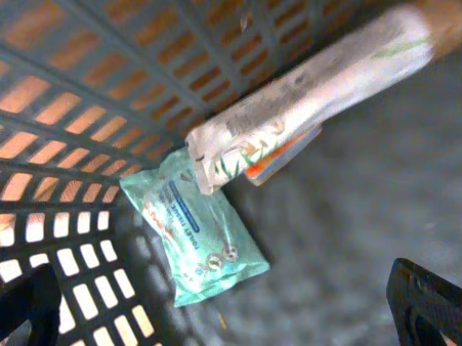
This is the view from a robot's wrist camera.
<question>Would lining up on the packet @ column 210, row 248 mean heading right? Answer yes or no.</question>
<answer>No</answer>
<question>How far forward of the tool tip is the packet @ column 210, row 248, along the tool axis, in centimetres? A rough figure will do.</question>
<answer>14 cm</answer>
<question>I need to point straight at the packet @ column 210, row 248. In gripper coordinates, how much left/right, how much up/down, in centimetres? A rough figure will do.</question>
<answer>Left 1 cm; down 11 cm</answer>
